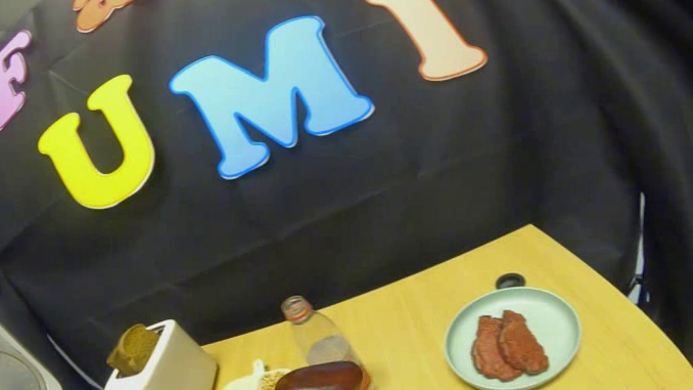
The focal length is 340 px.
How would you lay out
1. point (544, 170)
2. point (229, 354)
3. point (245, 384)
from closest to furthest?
point (245, 384) → point (229, 354) → point (544, 170)

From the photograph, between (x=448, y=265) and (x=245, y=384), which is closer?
(x=245, y=384)

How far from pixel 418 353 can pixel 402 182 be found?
1.370 feet

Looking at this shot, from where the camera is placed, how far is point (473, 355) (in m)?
0.428

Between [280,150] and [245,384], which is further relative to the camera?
[280,150]

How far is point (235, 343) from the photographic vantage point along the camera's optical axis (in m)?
0.687

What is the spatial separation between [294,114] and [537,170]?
62.1cm

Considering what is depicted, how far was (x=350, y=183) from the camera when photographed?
2.429 ft

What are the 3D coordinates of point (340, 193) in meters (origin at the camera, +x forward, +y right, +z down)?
(0.743, -0.012, -0.003)

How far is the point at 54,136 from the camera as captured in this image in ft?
2.090

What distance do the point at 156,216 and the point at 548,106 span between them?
40.94 inches

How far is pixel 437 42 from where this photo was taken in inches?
27.12

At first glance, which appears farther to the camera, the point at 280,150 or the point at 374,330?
the point at 280,150

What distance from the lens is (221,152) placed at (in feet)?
2.308

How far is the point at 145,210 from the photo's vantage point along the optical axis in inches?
27.81

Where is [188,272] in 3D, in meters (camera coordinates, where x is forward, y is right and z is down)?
(0.744, -0.398, 0.215)

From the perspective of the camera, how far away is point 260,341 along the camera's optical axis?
2.195 feet

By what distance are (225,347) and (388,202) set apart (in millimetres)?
560

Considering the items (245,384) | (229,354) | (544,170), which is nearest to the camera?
(245,384)

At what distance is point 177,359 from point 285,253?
0.373 meters

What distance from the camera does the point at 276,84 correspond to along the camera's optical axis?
0.688m

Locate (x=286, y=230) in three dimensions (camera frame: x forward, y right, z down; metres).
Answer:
(0.748, -0.137, 0.093)

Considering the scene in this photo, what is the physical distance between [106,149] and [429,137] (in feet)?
2.581
